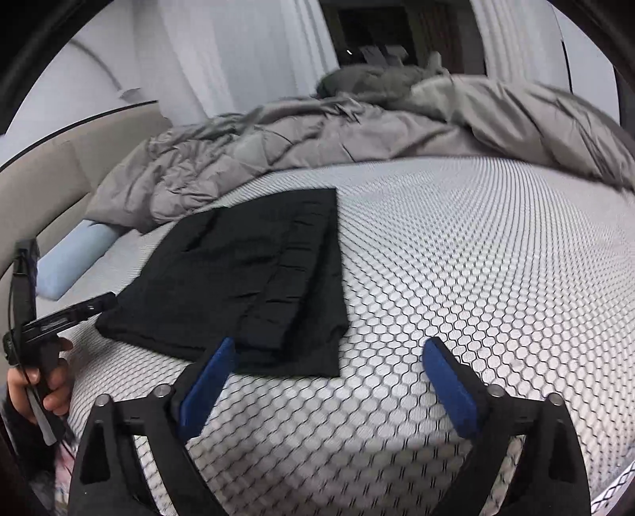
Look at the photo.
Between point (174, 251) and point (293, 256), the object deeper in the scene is point (174, 251).
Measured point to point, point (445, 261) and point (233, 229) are 22.9 cm apart.
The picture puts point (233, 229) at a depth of 26.9 cm.
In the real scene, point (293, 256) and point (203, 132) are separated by 90.4 cm, point to point.
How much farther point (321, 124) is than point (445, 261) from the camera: 41.9 cm.
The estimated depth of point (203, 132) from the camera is 76.7 cm.
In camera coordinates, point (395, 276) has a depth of 20.7 cm.
